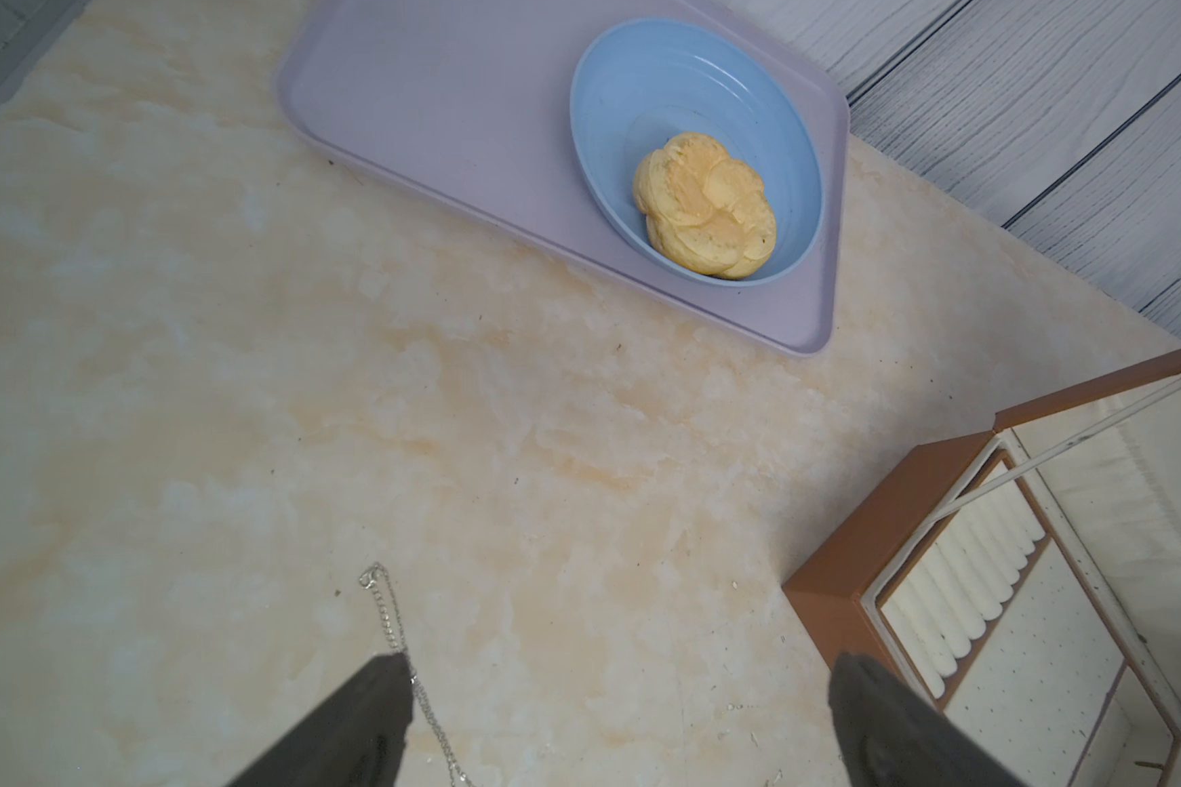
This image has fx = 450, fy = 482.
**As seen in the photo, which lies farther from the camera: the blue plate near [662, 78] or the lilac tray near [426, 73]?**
The blue plate.

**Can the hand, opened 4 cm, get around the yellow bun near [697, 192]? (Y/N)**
N.

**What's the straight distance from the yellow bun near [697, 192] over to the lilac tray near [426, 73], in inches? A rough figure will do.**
7 in.

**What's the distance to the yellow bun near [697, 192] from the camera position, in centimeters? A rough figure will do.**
28 cm.

